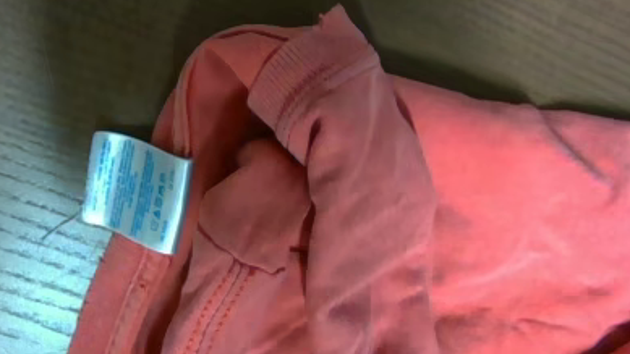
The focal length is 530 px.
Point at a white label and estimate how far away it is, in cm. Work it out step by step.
Position in the image: (138, 183)
Endpoints: (125, 235), (145, 143)
Size in pixels = √((145 − 125)² + (235 − 143)²) = 94 px
Actual size ≈ 3.0 cm
Distance = focal length × actual size / size in pixels = 530 × 3.0 / 94 = 16.9 cm
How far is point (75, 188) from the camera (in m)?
0.17
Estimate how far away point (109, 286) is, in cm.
17.2
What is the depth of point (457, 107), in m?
0.18
